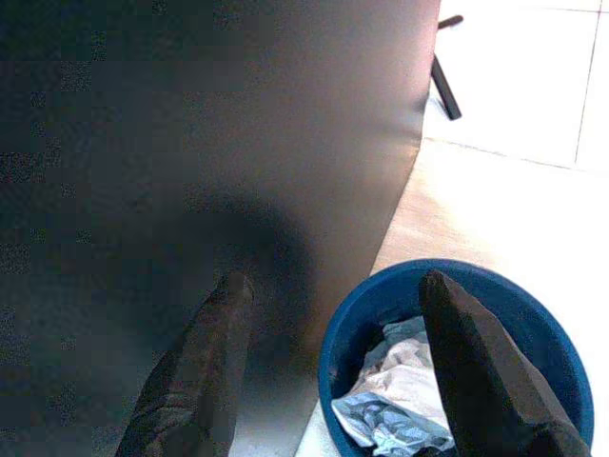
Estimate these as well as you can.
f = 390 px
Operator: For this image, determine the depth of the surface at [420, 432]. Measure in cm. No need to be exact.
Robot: 41 centimetres
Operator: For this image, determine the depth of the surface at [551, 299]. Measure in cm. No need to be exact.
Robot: 64 centimetres
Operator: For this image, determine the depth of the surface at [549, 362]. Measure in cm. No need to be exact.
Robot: 44 centimetres
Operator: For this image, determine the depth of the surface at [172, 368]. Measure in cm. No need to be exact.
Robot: 7 centimetres
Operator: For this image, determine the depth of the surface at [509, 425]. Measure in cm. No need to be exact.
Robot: 6 centimetres
